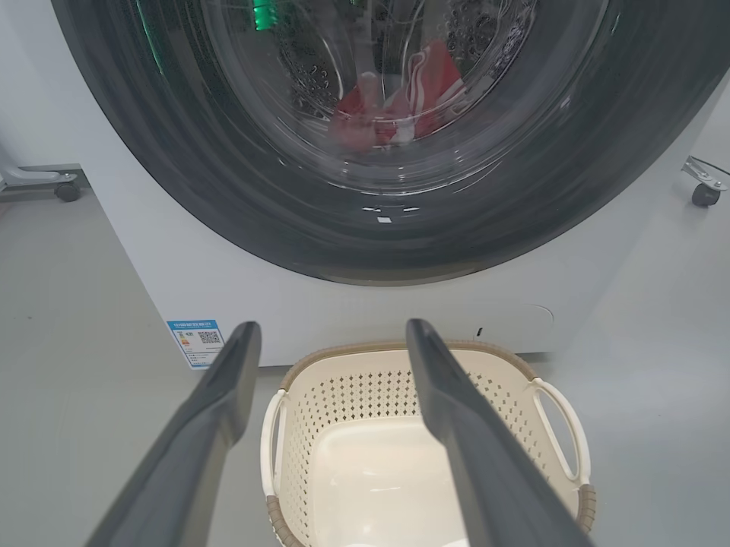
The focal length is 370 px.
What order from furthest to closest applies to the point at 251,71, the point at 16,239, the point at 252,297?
the point at 16,239 > the point at 252,297 > the point at 251,71

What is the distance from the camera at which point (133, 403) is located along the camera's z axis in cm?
46.7

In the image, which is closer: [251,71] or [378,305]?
[251,71]

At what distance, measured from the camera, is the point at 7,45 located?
677 mm

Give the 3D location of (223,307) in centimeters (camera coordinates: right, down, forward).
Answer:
(-18.0, 4.3, 46.2)

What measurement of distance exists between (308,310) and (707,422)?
0.62 m

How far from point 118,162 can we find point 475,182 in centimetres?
33.1

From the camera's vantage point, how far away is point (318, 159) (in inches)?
13.77

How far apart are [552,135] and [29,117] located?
3.391 ft

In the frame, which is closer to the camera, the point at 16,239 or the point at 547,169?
the point at 547,169

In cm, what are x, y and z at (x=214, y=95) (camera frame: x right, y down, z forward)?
(-12.2, -14.5, 29.6)

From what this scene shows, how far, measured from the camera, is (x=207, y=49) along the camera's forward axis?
28.0 centimetres

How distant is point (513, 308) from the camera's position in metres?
0.49

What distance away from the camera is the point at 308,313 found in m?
0.47

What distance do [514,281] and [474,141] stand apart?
0.18 m

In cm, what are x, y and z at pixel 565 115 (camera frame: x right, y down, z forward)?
(16.9, -13.4, 33.5)

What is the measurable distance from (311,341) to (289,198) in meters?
0.23

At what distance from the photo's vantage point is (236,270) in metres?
0.42

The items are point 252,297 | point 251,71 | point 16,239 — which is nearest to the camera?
point 251,71

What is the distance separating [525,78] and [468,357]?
287 millimetres

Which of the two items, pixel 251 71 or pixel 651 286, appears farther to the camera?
pixel 651 286

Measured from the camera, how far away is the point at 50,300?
0.58 metres

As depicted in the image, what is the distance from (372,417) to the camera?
1.578 feet
